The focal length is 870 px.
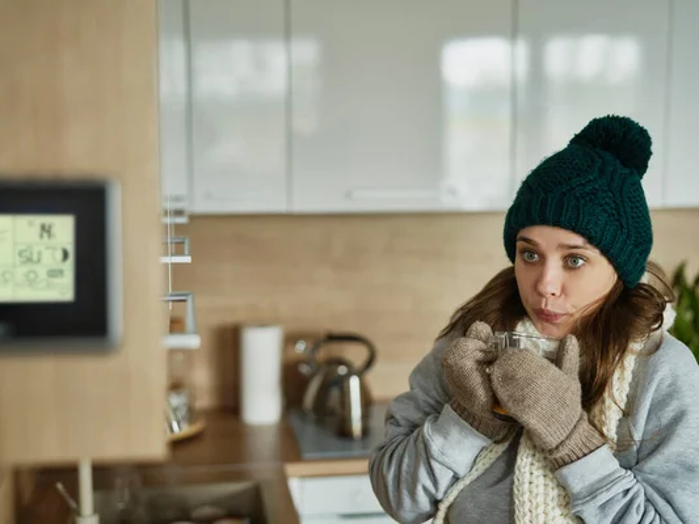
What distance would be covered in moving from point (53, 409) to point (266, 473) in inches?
59.2

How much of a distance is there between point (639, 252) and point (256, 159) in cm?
117

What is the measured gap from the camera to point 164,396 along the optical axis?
0.55 metres

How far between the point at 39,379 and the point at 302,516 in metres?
1.65

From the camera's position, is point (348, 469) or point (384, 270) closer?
point (348, 469)

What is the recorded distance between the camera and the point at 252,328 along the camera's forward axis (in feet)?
7.87

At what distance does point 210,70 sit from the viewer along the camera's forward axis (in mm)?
2145

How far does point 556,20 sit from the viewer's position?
2.25 meters

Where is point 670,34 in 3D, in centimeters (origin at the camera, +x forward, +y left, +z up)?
(229, -85, 60)

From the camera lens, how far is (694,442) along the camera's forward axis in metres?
1.11

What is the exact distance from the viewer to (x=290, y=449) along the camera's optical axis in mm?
2168

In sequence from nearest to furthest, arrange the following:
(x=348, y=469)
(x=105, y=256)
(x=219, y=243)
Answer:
(x=105, y=256) → (x=348, y=469) → (x=219, y=243)

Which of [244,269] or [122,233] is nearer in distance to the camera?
[122,233]

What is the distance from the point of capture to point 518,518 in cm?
120

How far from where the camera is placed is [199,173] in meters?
2.17

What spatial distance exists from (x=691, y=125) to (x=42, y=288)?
2152 millimetres

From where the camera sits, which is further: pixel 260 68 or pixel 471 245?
pixel 471 245

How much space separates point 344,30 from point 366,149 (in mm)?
303

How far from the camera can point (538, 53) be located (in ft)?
7.37

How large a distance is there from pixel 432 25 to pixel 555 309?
3.85ft

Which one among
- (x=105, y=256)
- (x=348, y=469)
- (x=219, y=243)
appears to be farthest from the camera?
(x=219, y=243)

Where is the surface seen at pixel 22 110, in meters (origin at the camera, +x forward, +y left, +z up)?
(0.52, 0.19, 0.09)

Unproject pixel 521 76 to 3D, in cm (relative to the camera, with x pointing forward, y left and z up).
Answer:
(225, -45, 48)
